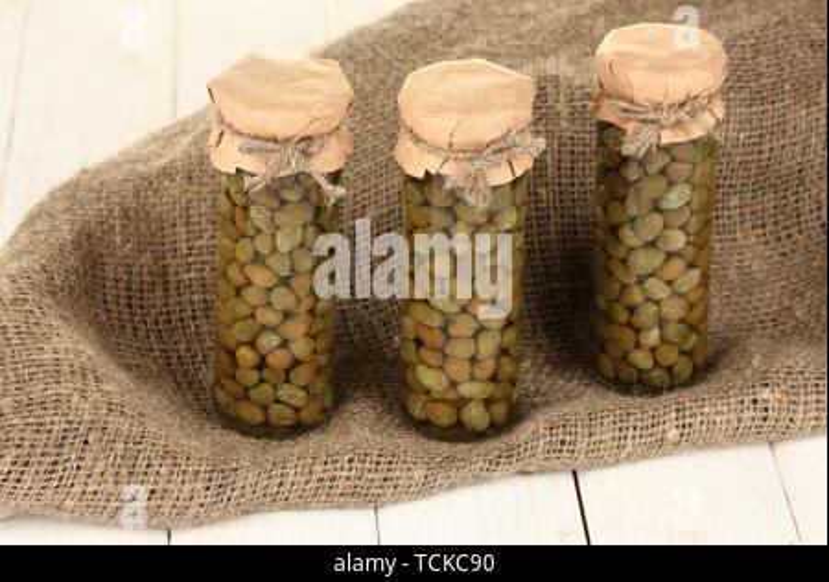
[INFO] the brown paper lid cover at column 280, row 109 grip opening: 5 centimeters
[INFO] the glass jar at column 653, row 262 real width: 4 centimeters
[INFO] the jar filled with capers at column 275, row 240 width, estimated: 4 centimeters
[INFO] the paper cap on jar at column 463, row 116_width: 5 centimeters
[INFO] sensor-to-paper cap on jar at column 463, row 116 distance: 85 centimeters
